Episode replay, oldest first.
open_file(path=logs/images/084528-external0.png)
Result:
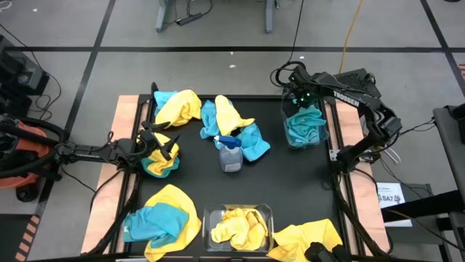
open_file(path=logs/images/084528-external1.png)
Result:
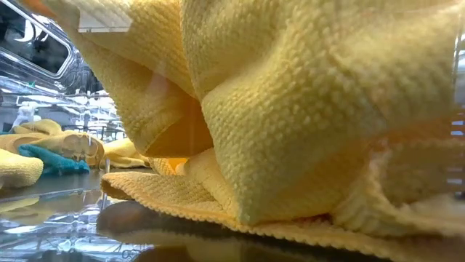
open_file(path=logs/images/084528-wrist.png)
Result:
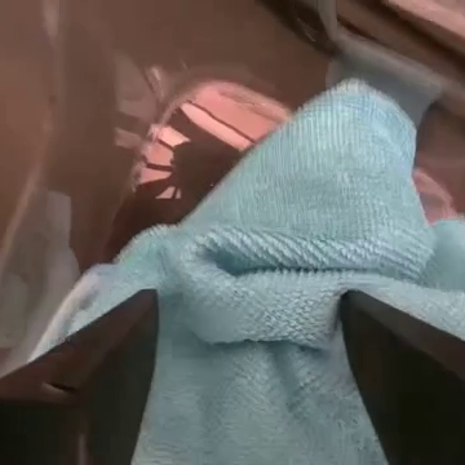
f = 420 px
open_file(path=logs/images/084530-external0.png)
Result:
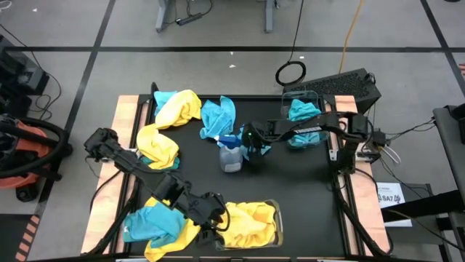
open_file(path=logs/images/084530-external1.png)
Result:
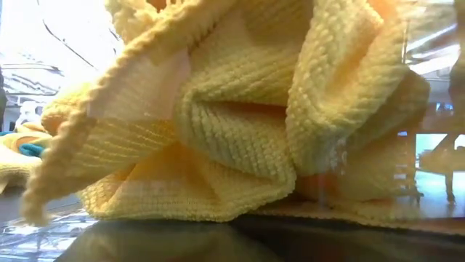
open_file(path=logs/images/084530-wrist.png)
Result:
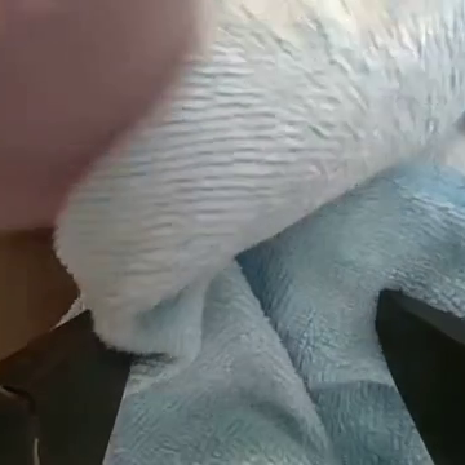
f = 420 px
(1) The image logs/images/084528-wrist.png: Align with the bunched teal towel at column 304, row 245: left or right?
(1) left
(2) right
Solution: 2
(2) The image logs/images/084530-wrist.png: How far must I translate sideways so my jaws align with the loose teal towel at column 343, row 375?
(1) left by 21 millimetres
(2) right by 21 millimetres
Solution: 2
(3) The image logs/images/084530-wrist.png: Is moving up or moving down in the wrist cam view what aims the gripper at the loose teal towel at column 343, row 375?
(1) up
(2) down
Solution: 2
